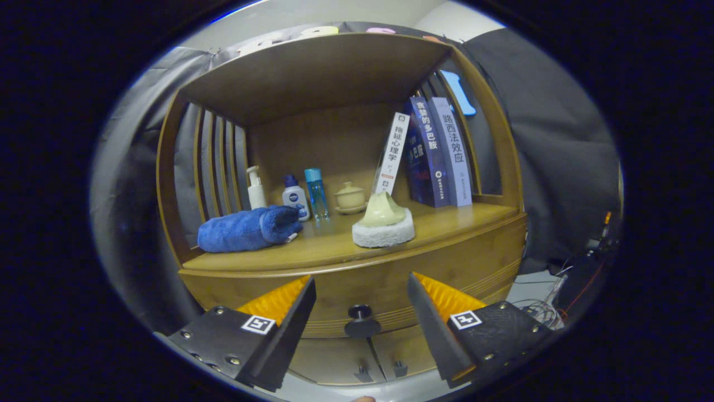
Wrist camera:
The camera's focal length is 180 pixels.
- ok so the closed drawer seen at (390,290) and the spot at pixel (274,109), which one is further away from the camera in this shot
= spot at pixel (274,109)
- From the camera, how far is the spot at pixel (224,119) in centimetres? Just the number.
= 32.9
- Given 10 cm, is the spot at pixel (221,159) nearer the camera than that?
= Nope.
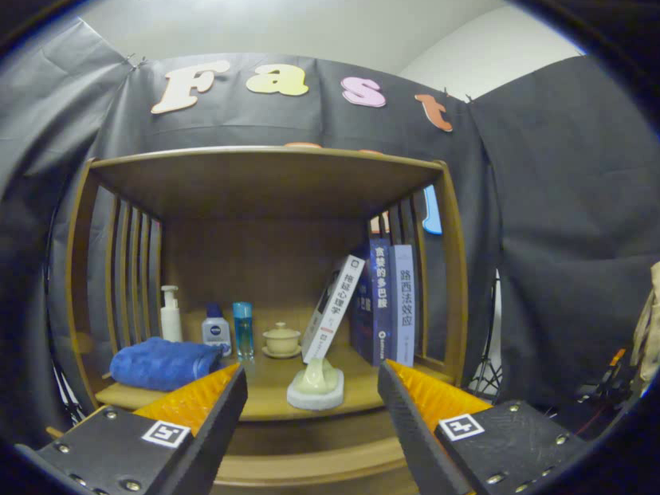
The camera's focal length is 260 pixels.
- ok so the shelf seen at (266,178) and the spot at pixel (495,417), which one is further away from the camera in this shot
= shelf seen at (266,178)
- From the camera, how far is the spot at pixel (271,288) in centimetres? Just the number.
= 61.5
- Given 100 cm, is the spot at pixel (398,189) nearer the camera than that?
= Yep.
